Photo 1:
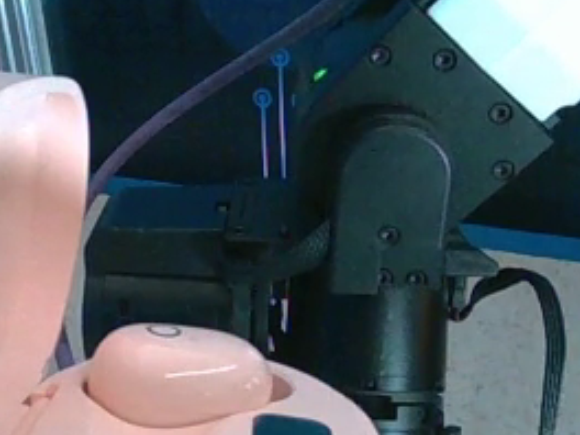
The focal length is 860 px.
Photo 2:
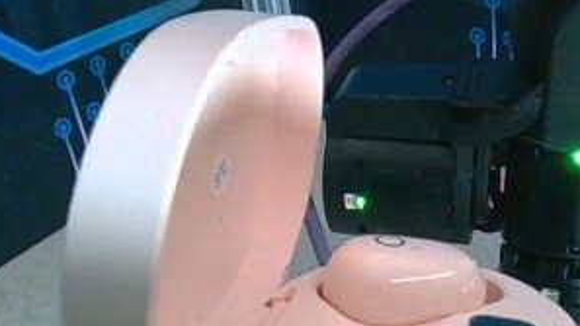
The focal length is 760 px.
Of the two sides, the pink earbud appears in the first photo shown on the left.
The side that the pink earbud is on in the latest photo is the right.
